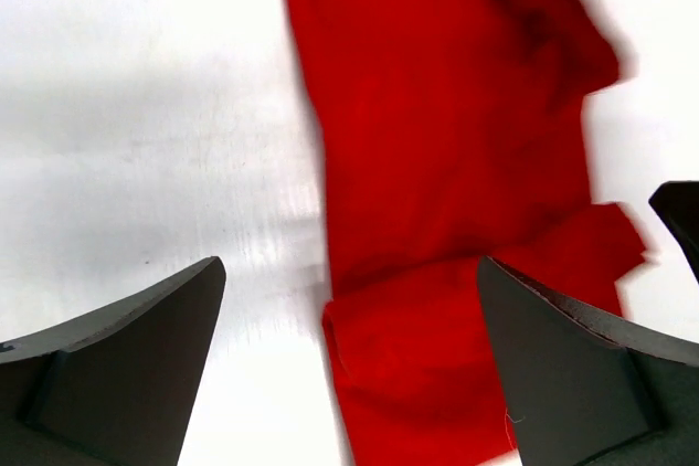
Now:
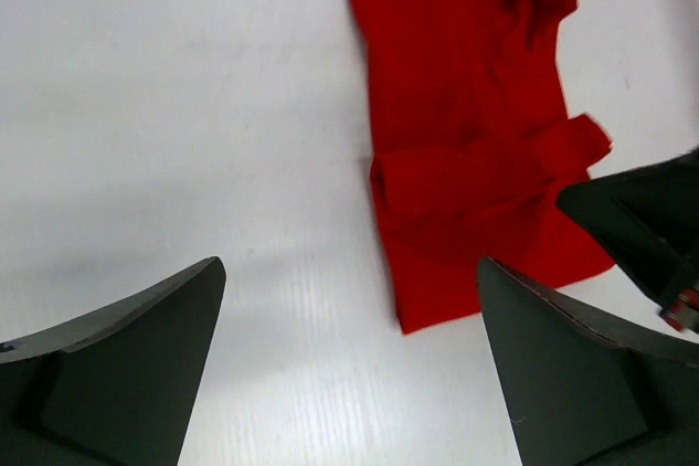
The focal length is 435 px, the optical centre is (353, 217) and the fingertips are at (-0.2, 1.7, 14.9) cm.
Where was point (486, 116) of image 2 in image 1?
[484, 212]
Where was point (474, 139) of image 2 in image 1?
[464, 251]
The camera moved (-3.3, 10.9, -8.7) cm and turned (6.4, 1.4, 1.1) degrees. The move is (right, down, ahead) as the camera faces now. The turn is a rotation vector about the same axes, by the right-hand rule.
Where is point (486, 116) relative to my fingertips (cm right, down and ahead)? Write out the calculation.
Same point in image 1: (484, 212)
Lens distortion: small
Corrected for the turn = (484, 212) rotated by (-6.4, -1.4, -1.1) degrees = (473, 258)
Disparity in y = 258 - 116 = 142 px
Pixels from centre = 258 - 217 = 41 px
Depth = (focal length × move down - pixels from centre × move ahead) / disparity = (435 × 10.9 - 41 × (-8.7)) / 142 = (4741.5 - (-356.7)) / 142 = 5098.2 / 142 = 35.9 cm
Right of the camera = (x - centre x) × depth / focal length = (486 - 353) × 35.9 / 435 = 11.0 cm
Down from the camera = (y - centre y) × depth / focal length = (116 - 217) × 35.9 / 435 = -8.3 cm
From the fingertips = (right, down, depth) - fingertips = (11.0, -8.3, 35.9) - (-0.2, 1.7, 14.9) = (11.2, -10.0, 21.0) cm
Between the fingers? no
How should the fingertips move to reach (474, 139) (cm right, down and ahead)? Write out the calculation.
Same point in image 1: (464, 251)
Lens distortion: small
Corrected for the turn = (464, 251) rotated by (-6.4, -1.4, -1.1) degrees = (455, 298)
Disparity in y = 298 - 139 = 159 px
Pixels from centre = 298 - 217 = 81 px
Depth = (focal length × move down - pixels from centre × move ahead) / disparity = (435 × 10.9 - 81 × (-8.7)) / 159 = (4741.5 - (-704.7)) / 159 = 5446.2 / 159 = 34.3 cm
Right of the camera = (x - centre x) × depth / focal length = (474 - 353) × 34.3 / 435 = 9.5 cm
Down from the camera = (y - centre y) × depth / focal length = (139 - 217) × 34.3 / 435 = -6.2 cm
From the fingertips = (right, down, depth) - fingertips = (9.5, -6.2, 34.3) - (-0.2, 1.7, 14.9) = (9.7, -7.9, 19.4) cm
Between the fingers? no
